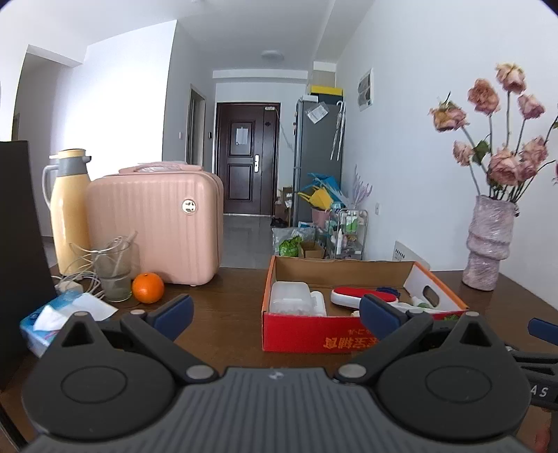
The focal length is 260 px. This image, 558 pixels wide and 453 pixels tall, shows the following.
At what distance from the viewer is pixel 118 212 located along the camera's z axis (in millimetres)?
458

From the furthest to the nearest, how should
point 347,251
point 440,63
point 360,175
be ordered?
point 360,175, point 347,251, point 440,63

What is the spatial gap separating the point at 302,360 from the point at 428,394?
0.320 metres

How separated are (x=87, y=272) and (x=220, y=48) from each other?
370.4 cm

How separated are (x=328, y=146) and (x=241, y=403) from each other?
122.95 inches

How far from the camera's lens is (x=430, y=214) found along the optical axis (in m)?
1.152

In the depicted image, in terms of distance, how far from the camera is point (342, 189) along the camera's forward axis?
2.921 metres

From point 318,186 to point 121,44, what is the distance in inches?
116.46

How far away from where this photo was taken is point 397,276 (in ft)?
1.781

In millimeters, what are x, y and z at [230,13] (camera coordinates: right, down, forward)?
(-512, -2362, 2045)

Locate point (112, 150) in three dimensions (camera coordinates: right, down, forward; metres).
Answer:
(-1.848, -0.918, 2.399)

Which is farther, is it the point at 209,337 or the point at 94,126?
the point at 94,126

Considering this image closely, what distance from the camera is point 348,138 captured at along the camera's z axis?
270.3cm

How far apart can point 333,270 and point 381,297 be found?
0.438 ft

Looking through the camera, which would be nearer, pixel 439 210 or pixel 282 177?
pixel 439 210

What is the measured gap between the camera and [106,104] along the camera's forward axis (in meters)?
2.258

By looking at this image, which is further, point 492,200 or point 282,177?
point 282,177

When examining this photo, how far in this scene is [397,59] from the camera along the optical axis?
52.60 inches

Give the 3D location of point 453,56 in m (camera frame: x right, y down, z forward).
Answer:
(0.799, -0.795, 0.769)

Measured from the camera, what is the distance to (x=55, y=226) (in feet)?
1.521

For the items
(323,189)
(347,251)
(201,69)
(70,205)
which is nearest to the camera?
(70,205)

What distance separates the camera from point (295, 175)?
3.069m

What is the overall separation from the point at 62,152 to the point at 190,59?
10.390 ft
